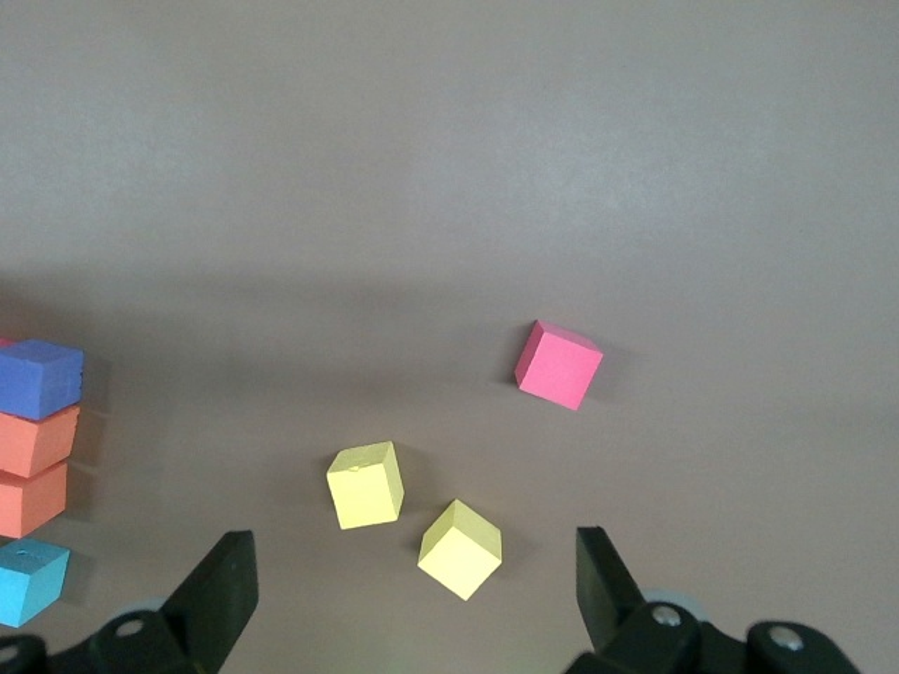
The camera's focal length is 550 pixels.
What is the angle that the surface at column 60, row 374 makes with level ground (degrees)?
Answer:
88
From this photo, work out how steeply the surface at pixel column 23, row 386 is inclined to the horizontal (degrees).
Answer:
5
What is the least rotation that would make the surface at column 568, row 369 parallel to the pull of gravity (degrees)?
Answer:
88
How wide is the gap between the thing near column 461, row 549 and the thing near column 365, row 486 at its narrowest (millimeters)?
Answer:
41
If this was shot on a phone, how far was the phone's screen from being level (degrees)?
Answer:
12
